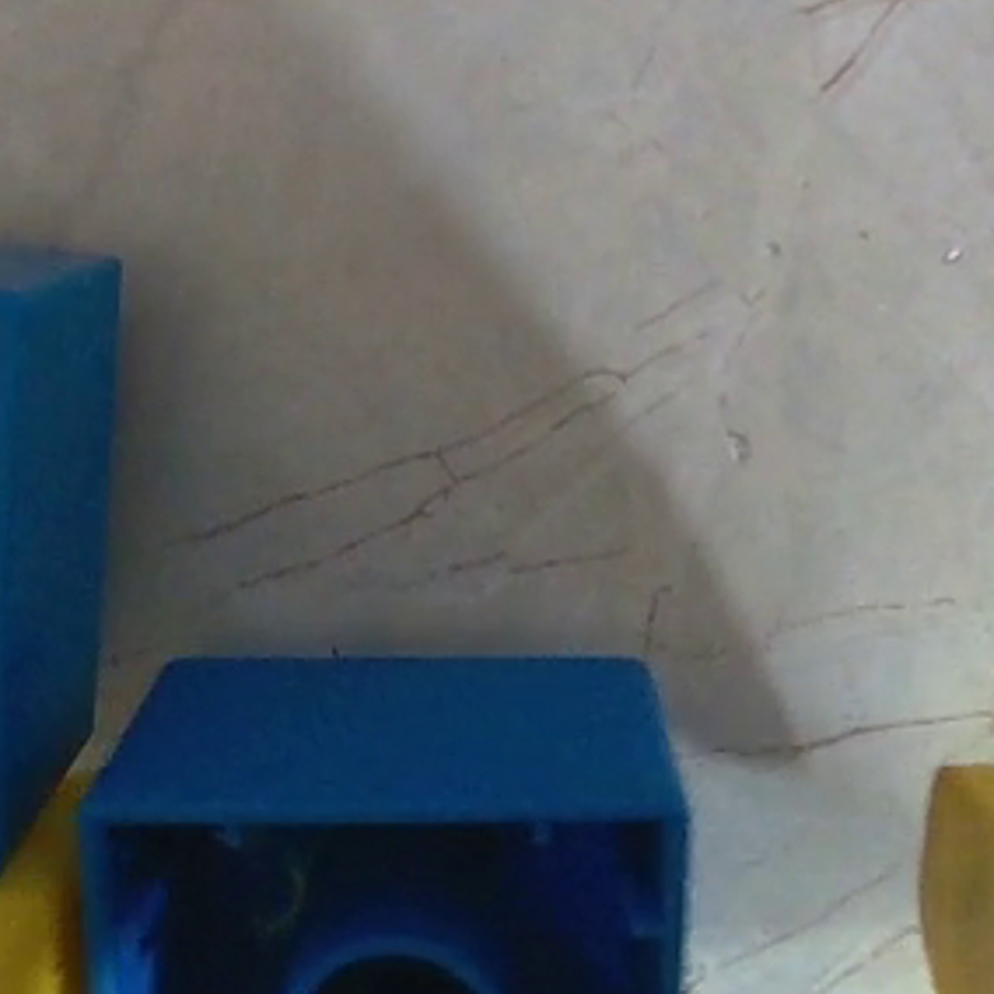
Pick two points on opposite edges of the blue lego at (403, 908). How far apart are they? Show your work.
Physical size ≈ 3.1 cm
Edge pixels: (89, 908), (684, 908)
Size in the image = 684 − 89 = 595 px
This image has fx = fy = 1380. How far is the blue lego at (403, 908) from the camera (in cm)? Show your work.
Distance = focal length × physical size ÷ size in the image = 1380 × 3.1 ÷ 595 = 7.2 cm
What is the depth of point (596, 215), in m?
0.090
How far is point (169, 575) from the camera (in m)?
0.093
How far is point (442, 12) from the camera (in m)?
0.088
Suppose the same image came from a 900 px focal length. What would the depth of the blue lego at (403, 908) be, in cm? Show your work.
Distance = focal length × physical size ÷ size in the image = 900 × 3.1 ÷ 595 = 4.7 cm
